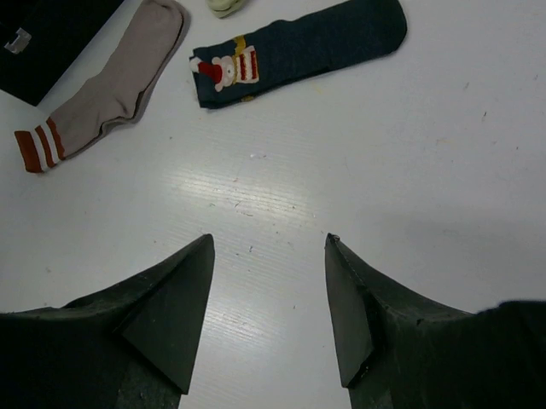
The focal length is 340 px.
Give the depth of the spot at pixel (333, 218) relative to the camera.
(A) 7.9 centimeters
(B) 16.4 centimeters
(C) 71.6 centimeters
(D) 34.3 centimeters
(D)

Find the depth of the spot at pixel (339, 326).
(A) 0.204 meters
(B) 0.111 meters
(B)

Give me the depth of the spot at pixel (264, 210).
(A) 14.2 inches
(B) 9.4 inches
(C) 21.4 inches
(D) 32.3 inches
(A)

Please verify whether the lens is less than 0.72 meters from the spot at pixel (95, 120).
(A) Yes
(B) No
(A)

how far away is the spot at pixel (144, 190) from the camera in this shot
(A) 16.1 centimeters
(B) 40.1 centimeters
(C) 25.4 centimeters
(B)

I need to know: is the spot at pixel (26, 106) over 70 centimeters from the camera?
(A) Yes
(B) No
(B)

